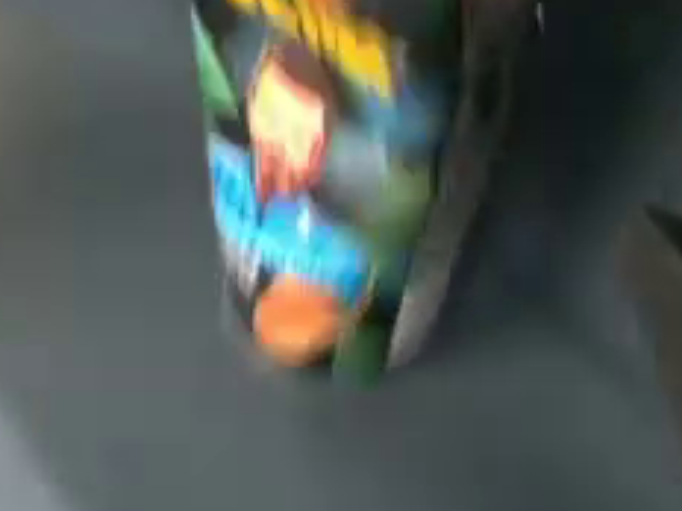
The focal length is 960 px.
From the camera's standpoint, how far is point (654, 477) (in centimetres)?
29.7

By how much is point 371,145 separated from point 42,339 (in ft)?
0.52

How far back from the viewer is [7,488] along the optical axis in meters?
0.28

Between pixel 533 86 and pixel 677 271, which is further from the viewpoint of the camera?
pixel 533 86

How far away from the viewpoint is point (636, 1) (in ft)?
0.80

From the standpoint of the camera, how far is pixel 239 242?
266 millimetres

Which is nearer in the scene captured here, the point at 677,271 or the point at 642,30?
the point at 677,271

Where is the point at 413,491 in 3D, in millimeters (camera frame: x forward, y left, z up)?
(291, -20, -70)

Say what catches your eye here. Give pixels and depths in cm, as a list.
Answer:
- can [324,116]: 21.5 cm

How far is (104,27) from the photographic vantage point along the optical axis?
0.42 metres

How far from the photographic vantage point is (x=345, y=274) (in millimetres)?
259

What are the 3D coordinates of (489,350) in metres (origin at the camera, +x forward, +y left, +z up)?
(0.322, -0.046, -0.031)

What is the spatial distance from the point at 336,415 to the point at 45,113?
0.18 metres

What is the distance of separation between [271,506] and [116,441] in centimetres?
5.3

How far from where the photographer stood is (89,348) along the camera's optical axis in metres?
0.32

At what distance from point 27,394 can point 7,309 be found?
0.04 metres

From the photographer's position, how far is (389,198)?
23.3 cm

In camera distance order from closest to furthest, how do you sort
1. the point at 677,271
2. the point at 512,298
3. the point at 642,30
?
the point at 677,271, the point at 642,30, the point at 512,298
